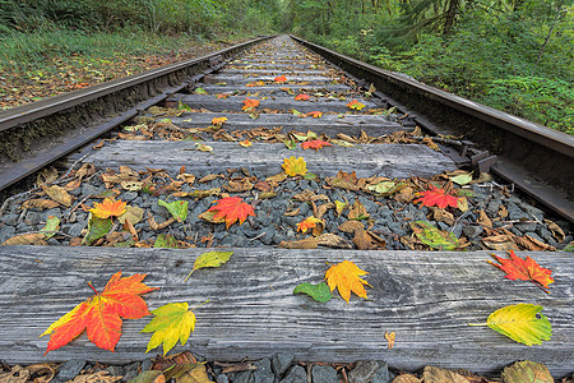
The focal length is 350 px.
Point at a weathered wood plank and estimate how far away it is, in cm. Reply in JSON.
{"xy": [273, 158], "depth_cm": 113.9}
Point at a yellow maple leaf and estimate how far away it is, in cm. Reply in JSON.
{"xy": [171, 326], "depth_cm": 54.9}
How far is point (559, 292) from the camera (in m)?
0.624
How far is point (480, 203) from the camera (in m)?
0.956
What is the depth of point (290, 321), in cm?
56.2
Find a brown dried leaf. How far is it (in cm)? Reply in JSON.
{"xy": [300, 244], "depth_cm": 77.9}
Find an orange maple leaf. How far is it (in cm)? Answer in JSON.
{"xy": [102, 313], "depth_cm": 56.3}
